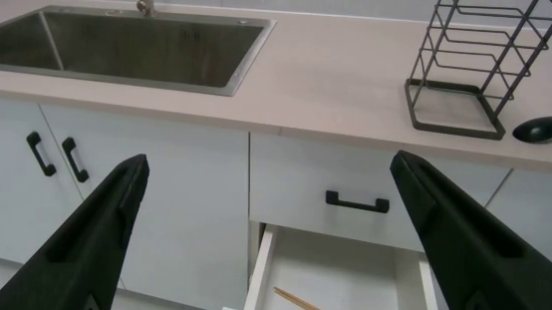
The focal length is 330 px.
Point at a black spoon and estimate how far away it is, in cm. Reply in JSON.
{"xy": [541, 127], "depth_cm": 45.2}
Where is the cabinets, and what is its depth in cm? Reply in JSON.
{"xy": [160, 199], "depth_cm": 67.2}
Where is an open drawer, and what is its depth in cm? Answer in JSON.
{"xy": [261, 269], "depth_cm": 62.1}
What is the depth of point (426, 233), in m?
0.11
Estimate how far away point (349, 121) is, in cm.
49.1
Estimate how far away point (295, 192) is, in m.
0.58
